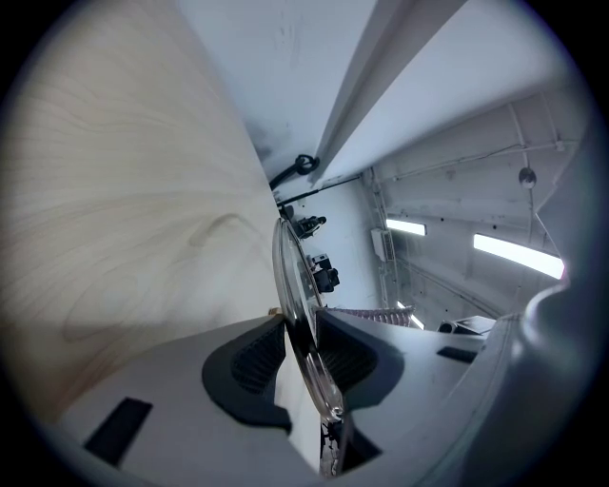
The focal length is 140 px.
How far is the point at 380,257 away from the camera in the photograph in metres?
4.285

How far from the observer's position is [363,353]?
54mm

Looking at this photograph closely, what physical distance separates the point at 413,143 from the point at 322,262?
348.7cm

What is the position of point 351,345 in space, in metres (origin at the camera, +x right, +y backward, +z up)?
(0.025, -0.062, -0.054)

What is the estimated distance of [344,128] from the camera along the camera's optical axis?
107.5 cm

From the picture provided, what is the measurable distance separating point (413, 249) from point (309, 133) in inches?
147.69

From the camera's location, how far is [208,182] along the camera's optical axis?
149 mm

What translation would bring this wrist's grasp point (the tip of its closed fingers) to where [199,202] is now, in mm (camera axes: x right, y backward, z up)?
(-110, -13, 92)

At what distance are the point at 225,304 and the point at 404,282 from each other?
533.7 cm

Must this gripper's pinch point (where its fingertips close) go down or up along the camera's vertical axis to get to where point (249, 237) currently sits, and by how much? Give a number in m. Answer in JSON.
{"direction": "up", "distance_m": 0.059}

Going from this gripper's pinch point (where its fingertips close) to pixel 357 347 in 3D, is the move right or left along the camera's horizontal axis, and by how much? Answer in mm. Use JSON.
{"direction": "right", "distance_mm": 19}

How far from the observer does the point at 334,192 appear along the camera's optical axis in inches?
163.23

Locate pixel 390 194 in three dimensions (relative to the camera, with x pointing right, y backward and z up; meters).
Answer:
(2.277, -3.286, 1.200)

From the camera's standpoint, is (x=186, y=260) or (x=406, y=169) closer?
(x=186, y=260)

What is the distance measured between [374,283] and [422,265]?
6.086 feet

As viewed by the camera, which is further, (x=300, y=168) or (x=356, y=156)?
(x=356, y=156)

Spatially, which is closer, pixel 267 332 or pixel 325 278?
pixel 267 332

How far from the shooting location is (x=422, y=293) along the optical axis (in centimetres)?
330.6

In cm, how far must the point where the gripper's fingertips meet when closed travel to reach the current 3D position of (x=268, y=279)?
15.5

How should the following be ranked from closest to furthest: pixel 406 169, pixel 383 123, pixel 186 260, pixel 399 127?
1. pixel 186 260
2. pixel 383 123
3. pixel 399 127
4. pixel 406 169

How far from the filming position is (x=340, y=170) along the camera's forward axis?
259.6 centimetres

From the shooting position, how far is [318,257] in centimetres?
436.0

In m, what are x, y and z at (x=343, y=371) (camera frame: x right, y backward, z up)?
(0.025, -0.068, -0.080)

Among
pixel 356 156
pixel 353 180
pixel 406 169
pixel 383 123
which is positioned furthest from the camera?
pixel 353 180

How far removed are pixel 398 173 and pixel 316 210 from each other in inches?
93.01

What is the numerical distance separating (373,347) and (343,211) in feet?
14.720

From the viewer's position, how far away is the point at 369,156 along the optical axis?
82.08 inches
